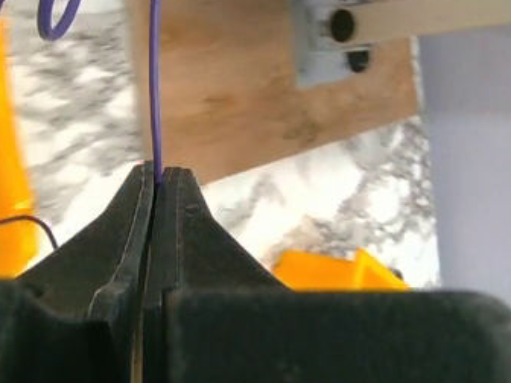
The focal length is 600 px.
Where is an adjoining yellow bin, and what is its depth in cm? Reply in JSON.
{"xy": [304, 272], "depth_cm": 49.3}
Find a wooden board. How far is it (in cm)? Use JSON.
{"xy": [238, 114], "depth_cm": 46.1}
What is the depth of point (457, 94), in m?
0.769
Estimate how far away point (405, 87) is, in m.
0.697
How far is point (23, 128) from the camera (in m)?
0.336
